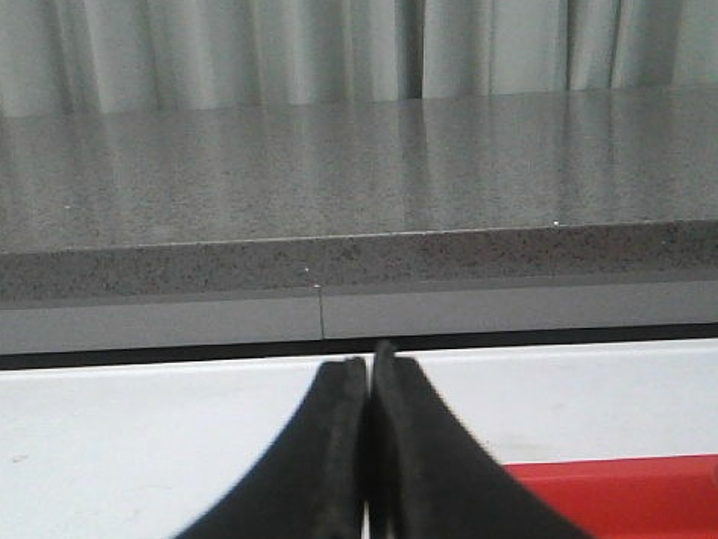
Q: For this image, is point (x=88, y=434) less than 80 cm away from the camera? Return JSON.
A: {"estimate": true}
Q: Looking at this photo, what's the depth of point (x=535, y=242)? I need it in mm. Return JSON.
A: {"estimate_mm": 536}
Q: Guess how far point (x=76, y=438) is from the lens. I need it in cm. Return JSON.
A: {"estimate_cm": 48.9}
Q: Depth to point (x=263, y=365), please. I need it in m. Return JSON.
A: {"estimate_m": 0.565}
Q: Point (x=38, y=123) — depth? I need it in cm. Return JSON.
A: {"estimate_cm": 105.4}
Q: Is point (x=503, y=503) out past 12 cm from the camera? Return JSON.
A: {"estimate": false}
